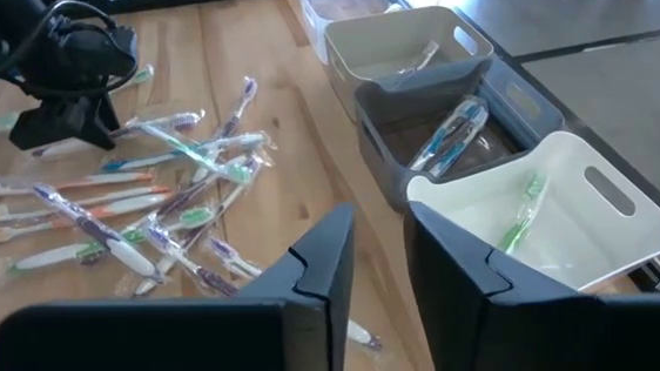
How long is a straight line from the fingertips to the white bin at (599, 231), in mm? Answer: The white bin at (599, 231) is located 359mm from the end effector's fingertips.
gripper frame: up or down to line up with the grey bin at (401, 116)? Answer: To aim directly at the grey bin at (401, 116), the end effector must shift, in its own frame, down.
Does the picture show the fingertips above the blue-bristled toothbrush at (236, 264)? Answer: Yes.
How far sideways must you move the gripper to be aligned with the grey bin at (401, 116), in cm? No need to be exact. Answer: The TCP must translate sideways to align with the grey bin at (401, 116), by 5cm right.
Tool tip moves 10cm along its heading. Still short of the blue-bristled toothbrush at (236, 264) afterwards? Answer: Yes
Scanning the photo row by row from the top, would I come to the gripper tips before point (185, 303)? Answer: Yes.
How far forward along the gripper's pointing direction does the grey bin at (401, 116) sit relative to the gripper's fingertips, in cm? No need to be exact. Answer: The approach depth from the fingertips to the grey bin at (401, 116) is about 38cm.
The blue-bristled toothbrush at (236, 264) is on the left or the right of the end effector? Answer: To reach the blue-bristled toothbrush at (236, 264), the hand has to go left.
